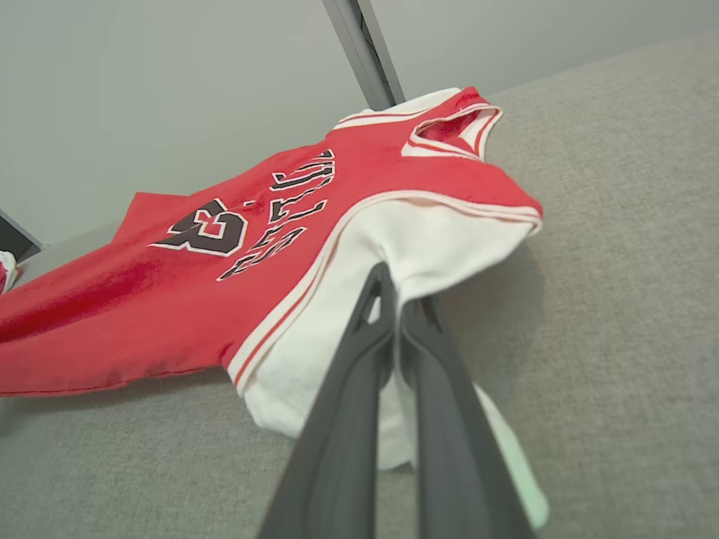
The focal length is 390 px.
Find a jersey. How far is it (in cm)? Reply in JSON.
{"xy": [174, 304], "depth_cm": 23.0}
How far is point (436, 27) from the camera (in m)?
0.565
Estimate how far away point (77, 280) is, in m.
0.261
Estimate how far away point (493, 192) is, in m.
0.149
